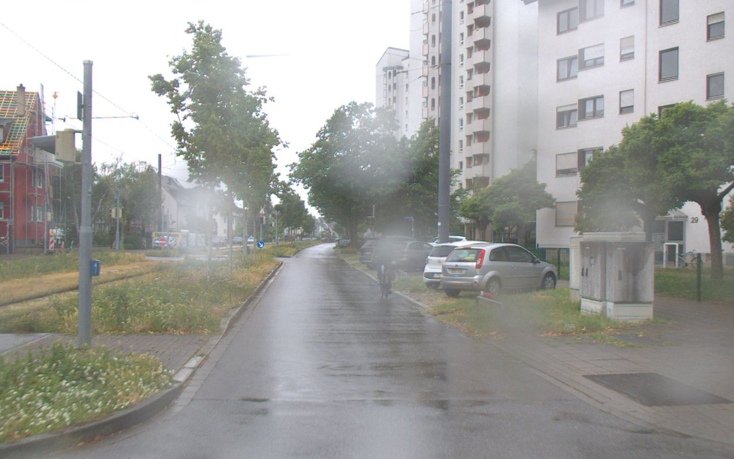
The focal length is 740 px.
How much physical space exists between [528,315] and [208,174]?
9.60 metres

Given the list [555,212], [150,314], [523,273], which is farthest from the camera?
[555,212]

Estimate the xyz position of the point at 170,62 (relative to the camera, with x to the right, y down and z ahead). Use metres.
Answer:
(-4.89, -3.95, 18.68)

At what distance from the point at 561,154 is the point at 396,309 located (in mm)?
27725

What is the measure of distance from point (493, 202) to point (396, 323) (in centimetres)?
2455

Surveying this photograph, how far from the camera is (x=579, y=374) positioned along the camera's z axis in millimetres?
8595

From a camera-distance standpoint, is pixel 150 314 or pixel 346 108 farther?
pixel 346 108

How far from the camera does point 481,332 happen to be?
12.4m

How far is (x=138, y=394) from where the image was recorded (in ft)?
21.6

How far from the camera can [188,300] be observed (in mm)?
14466

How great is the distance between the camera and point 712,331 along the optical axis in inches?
478

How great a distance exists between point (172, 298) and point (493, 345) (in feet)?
20.3

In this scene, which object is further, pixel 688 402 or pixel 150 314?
pixel 150 314

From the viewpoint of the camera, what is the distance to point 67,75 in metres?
5.50

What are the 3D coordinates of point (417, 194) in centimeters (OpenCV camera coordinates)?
(514, -338, 7522)

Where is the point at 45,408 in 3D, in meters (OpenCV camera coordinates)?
(-2.31, 1.23, 5.41)

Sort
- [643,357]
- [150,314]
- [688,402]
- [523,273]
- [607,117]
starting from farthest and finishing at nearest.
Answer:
[607,117]
[523,273]
[150,314]
[643,357]
[688,402]

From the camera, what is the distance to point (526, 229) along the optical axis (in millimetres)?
46968

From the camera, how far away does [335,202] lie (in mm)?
77130

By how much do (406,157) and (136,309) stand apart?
63872 mm

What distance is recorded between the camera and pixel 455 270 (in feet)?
66.4

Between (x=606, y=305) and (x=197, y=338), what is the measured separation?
776cm

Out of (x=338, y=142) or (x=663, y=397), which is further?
(x=338, y=142)
